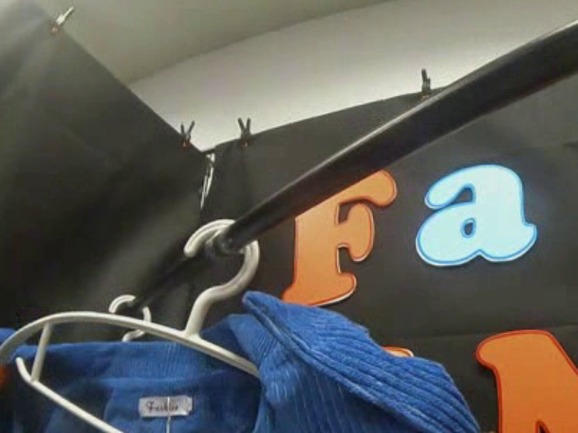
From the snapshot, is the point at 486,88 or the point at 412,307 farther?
the point at 412,307

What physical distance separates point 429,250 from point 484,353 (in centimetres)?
27.1

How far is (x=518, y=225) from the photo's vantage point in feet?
2.575

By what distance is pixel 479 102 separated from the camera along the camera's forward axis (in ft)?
0.489

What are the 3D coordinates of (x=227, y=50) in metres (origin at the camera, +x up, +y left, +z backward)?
(1.028, 0.409, -2.436)

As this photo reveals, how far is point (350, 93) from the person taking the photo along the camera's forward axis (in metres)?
1.615

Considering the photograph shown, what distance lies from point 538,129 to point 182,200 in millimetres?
1052

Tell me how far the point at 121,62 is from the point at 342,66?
5.393ft

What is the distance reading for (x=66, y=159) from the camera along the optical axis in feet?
3.604

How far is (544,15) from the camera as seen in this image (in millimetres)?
1280

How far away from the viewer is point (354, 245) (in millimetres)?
1016

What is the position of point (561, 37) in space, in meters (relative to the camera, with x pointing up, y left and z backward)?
(0.066, -0.080, -0.116)

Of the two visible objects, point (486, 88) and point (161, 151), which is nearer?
point (486, 88)

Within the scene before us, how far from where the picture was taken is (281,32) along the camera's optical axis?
219.7 cm

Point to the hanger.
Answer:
(139, 321)

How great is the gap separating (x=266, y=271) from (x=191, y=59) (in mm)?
1936

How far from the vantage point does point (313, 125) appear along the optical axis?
134.6 centimetres

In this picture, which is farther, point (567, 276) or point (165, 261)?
point (165, 261)

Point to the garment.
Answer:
(339, 397)
